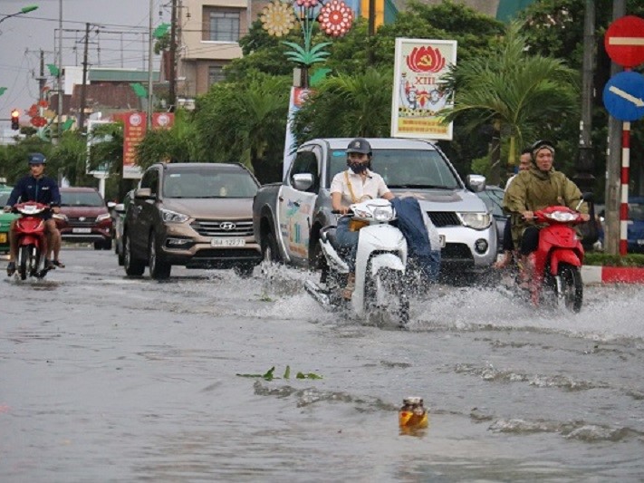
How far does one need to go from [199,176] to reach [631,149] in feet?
76.6

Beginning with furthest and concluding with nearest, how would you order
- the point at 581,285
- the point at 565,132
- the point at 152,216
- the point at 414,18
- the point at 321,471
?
1. the point at 414,18
2. the point at 565,132
3. the point at 152,216
4. the point at 581,285
5. the point at 321,471

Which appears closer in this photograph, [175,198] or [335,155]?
[335,155]

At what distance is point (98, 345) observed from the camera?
12850 mm

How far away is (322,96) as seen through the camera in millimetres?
38126

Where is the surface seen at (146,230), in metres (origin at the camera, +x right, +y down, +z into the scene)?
(-2.55, -0.16, 25.36)

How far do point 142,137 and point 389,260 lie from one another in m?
51.5

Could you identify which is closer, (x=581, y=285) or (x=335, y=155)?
(x=581, y=285)

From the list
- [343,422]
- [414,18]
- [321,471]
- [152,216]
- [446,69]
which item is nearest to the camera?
[321,471]

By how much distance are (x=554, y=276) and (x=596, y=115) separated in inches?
1136

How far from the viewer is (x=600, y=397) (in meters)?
9.51

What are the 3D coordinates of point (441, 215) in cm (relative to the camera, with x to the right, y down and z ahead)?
(125, -27, 1826)

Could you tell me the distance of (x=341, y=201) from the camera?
648 inches

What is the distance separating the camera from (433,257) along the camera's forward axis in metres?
15.0

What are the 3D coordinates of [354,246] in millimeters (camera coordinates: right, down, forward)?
(281, 39, 15072)

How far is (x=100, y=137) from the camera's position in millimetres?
76818

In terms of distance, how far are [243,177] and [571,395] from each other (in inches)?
661

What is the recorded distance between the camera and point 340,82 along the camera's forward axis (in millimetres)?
37784

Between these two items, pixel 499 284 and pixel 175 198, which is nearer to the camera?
pixel 499 284

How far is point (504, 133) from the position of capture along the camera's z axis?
1246 inches

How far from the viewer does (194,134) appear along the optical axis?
5776 cm

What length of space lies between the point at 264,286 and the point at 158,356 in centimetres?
921

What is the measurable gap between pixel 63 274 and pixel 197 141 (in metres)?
26.1
